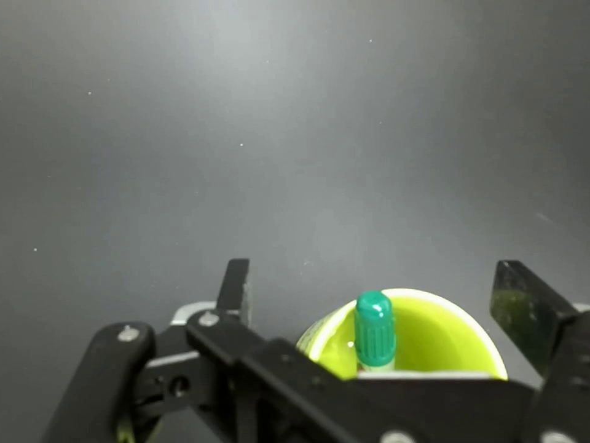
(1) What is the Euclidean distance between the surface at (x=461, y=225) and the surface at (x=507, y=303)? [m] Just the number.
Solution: 0.166
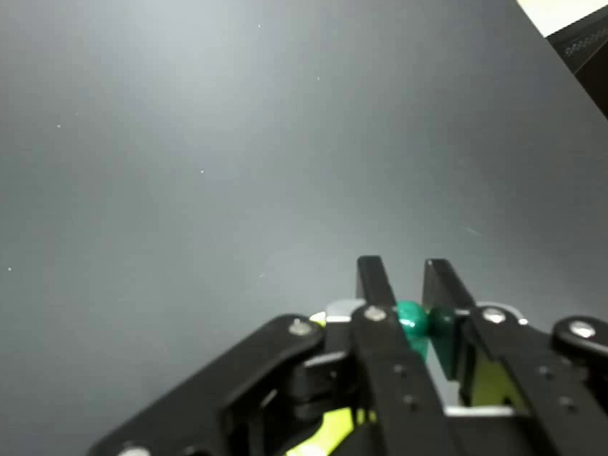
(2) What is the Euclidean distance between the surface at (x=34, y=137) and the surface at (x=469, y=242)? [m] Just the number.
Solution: 0.338
